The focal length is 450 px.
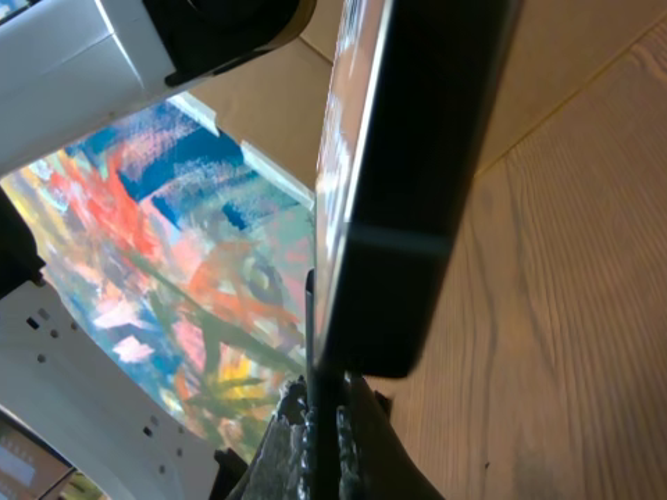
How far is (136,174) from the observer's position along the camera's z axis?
0.904 meters

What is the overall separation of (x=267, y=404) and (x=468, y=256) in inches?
33.52

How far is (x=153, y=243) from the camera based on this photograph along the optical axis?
999mm

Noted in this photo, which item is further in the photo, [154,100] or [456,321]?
[456,321]

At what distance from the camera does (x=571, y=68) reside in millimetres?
599

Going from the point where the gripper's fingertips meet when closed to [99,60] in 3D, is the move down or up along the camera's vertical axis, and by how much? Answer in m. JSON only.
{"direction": "up", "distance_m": 0.111}

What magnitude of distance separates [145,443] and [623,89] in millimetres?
599

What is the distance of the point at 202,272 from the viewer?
101.5 cm

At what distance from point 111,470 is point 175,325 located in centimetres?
88.5

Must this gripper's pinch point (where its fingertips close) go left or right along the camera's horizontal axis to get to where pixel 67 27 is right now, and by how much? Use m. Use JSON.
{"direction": "left", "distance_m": 0.101}

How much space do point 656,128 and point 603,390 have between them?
10.61 inches

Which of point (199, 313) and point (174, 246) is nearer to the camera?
point (174, 246)

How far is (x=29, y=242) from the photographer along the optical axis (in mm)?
284

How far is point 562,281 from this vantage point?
40.8 centimetres

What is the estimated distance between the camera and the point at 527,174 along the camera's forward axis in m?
0.587

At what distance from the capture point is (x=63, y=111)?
0.626 ft

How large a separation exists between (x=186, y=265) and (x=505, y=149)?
0.703 meters

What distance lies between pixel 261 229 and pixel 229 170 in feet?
0.448

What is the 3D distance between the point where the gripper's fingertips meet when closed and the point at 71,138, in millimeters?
182

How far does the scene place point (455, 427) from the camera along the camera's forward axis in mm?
405

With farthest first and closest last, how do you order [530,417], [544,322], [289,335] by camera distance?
1. [289,335]
2. [544,322]
3. [530,417]

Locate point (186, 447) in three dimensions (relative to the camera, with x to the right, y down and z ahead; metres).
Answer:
(-0.111, 0.150, 0.336)

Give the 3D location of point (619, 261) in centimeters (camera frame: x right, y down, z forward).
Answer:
(22.6, 0.9, 36.5)

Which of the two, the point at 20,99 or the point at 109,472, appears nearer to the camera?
the point at 20,99

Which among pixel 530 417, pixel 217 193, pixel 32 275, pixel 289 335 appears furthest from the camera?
pixel 289 335

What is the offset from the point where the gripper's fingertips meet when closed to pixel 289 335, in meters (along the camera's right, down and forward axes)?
(-0.100, 0.167, 0.967)

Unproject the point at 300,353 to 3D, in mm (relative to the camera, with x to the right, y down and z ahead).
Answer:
(-80, 249, 1086)
